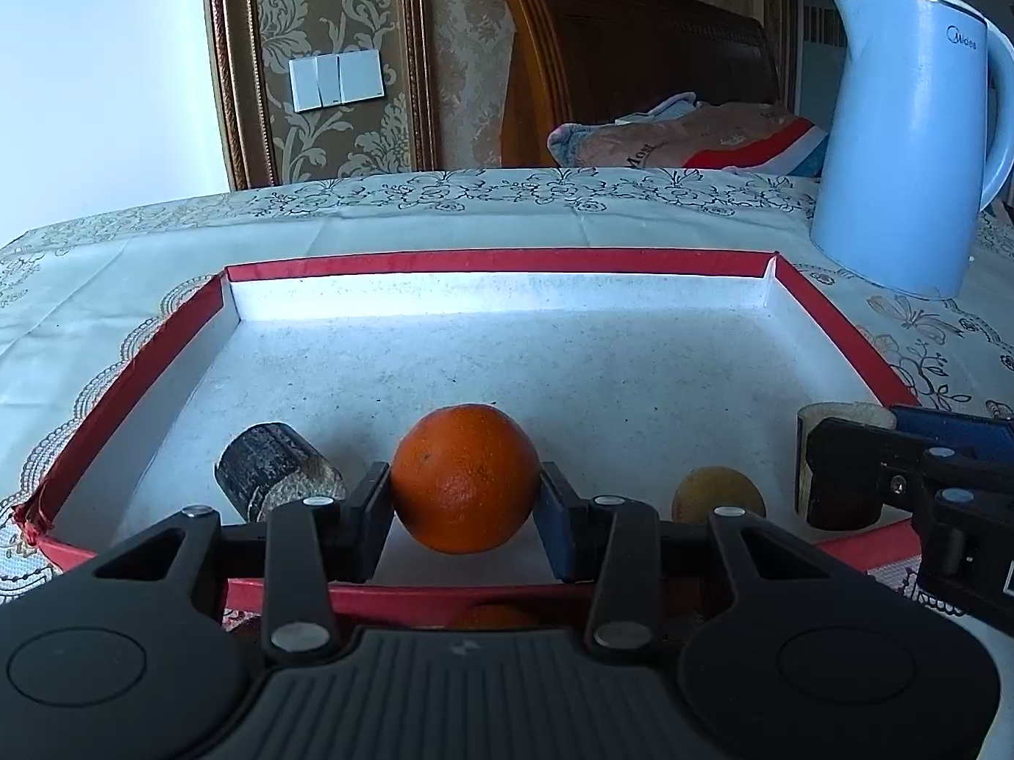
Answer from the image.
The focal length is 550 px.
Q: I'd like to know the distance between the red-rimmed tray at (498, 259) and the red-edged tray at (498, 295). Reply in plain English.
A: My estimate is 1.9 centimetres.
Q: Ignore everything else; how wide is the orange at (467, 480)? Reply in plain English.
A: Roughly 3.8 centimetres.
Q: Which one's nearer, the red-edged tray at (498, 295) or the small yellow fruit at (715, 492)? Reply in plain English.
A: The small yellow fruit sits closer.
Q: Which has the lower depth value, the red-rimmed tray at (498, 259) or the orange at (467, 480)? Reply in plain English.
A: Pretty sure it's the orange.
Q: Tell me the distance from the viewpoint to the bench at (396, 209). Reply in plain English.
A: Its depth is about 46.7 centimetres.
